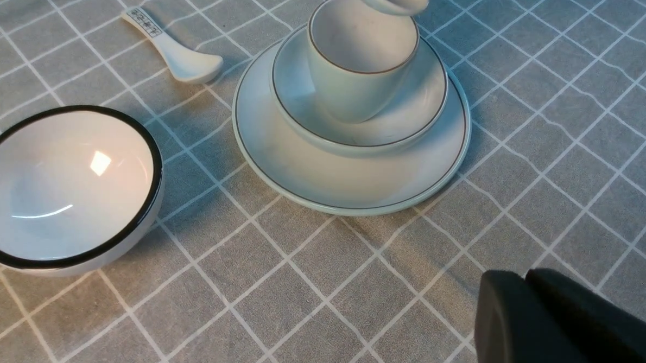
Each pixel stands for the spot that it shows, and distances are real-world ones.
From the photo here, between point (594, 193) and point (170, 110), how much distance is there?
332 millimetres

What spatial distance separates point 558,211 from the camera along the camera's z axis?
1.183 feet

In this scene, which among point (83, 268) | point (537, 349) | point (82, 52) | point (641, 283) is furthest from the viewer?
point (82, 52)

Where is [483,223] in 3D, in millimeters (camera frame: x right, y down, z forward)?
(116, 31, 352)

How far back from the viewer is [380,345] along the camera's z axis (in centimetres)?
30.6

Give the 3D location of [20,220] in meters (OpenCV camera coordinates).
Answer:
(-0.183, 0.024, 0.300)

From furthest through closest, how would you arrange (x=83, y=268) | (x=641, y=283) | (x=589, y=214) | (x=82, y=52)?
(x=82, y=52)
(x=589, y=214)
(x=641, y=283)
(x=83, y=268)

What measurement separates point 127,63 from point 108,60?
0.63 inches

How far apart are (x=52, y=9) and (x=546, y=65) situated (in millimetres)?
438

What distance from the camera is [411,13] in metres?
0.307

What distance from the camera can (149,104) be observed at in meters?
0.391

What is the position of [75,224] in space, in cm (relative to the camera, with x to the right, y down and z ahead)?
(-15.5, 2.7, 31.1)

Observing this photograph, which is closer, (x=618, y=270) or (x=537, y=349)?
(x=537, y=349)

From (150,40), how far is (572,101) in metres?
0.361

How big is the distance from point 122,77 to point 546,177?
345mm

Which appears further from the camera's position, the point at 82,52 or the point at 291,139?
the point at 82,52

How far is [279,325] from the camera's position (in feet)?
1.014

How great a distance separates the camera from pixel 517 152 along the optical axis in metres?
0.386

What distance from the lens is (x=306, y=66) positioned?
37.5 cm

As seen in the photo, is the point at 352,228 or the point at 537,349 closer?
the point at 537,349

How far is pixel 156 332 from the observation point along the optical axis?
303mm

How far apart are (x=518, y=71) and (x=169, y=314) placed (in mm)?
345

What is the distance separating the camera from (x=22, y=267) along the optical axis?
0.874 feet
